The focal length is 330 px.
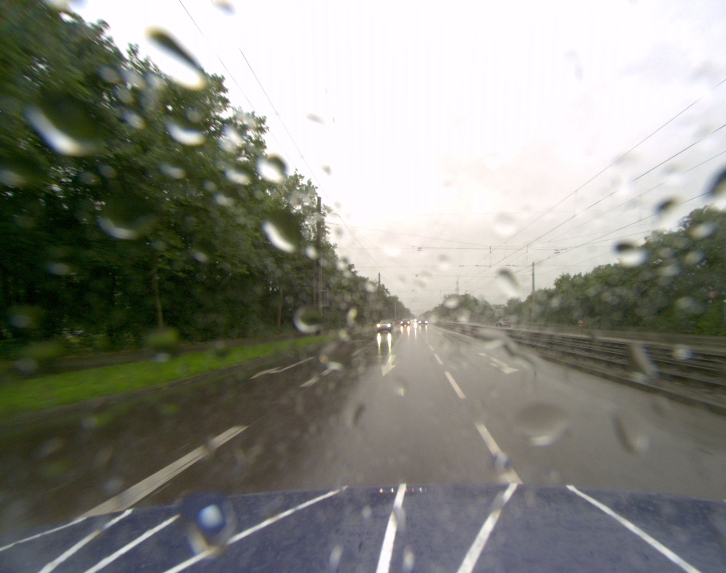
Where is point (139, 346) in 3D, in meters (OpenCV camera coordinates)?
(-11.24, 3.17, 18.12)

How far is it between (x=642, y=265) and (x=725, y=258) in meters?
14.7

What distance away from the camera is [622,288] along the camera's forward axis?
37433 mm

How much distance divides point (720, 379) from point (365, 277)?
6157cm

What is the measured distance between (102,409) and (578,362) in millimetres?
13225

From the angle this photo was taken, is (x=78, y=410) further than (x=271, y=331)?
No

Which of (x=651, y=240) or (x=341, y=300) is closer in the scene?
(x=651, y=240)

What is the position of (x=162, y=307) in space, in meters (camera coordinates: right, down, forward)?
(-11.66, 1.36, 21.08)

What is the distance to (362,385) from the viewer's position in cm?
803

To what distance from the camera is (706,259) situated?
89.1ft

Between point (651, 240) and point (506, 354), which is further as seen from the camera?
point (651, 240)

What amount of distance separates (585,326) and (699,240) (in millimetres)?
18291

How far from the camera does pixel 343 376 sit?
9.54 meters

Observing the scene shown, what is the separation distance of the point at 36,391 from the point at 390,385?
852cm

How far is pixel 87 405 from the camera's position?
23.7 ft

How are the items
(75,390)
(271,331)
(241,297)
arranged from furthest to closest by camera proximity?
(271,331)
(241,297)
(75,390)

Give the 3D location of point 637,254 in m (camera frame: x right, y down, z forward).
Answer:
(30.82, -3.62, 33.56)

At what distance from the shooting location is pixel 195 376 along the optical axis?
9.92 metres

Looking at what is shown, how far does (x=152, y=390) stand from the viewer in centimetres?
850

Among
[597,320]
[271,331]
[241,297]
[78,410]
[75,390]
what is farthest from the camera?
[597,320]

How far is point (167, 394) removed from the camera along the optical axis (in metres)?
8.61

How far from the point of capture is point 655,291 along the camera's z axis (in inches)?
1154

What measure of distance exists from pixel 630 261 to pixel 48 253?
49963 mm
